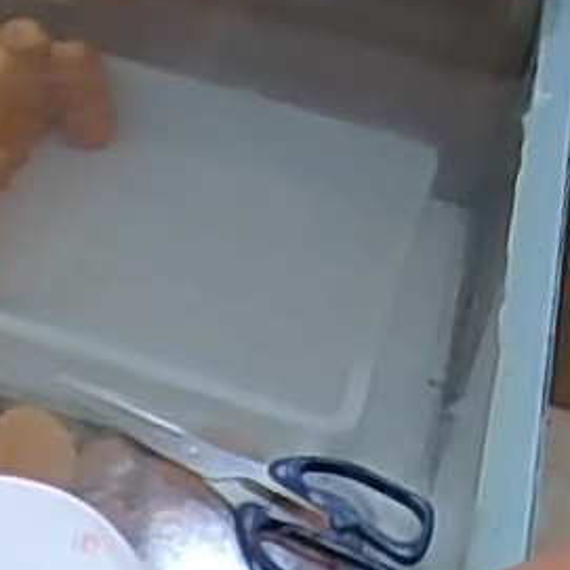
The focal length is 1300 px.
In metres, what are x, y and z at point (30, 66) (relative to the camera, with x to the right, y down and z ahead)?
(-0.236, -0.202, 1.179)

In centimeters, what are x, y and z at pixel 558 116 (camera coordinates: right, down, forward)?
(17.4, -10.8, 83.1)

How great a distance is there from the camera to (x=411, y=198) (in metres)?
1.309

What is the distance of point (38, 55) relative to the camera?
118.5cm

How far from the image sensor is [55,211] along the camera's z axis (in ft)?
4.000

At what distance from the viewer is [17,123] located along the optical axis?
3.909 feet

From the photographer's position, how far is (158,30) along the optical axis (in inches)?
41.24

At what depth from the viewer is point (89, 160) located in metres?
1.231

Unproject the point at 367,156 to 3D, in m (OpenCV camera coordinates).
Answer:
(0.081, -0.127, 1.278)

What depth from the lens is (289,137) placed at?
49.90 inches

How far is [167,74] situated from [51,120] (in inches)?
4.71

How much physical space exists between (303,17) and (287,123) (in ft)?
1.004

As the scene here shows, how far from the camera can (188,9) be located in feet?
3.242

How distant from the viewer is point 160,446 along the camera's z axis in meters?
0.599

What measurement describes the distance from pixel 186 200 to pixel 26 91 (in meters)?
0.191
